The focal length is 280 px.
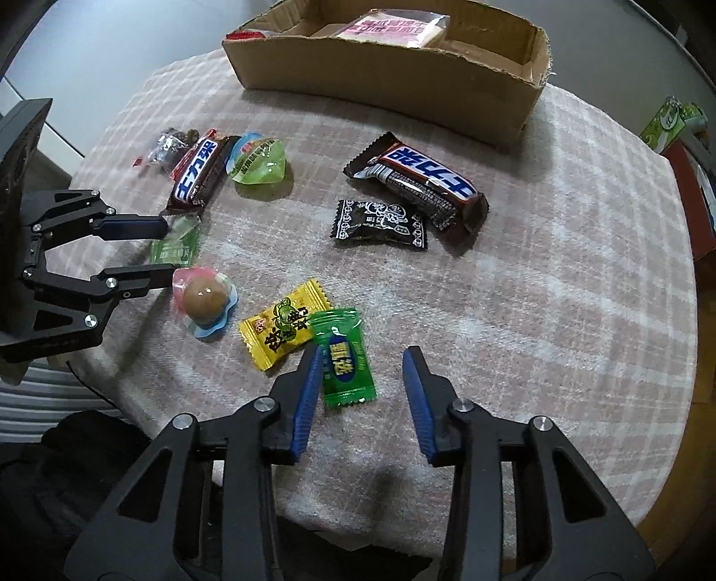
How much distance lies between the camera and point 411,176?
0.448 ft

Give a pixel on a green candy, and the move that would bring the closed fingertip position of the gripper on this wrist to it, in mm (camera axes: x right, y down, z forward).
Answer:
(345, 362), offset (-8, 0, -6)

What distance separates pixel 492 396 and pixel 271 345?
0.113 meters

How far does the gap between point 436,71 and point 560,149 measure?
12.3 centimetres

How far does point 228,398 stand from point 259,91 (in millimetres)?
255

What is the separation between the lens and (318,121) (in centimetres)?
18.0

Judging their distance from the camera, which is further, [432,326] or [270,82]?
[270,82]

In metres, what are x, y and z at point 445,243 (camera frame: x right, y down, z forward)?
(0.047, -0.021, 0.144)

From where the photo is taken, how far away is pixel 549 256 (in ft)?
0.448

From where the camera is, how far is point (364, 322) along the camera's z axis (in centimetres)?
13.5

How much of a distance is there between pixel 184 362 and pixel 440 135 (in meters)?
0.223

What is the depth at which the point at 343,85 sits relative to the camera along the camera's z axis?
0.165m

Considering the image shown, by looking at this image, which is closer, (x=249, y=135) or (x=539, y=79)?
(x=539, y=79)

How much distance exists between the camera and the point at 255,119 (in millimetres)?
190

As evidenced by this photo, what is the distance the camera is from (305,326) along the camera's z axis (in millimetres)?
130

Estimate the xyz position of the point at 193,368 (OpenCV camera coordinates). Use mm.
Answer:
(-98, 51, 136)

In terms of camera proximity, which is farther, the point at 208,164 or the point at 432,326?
the point at 208,164

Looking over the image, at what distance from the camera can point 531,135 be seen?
0.163 m
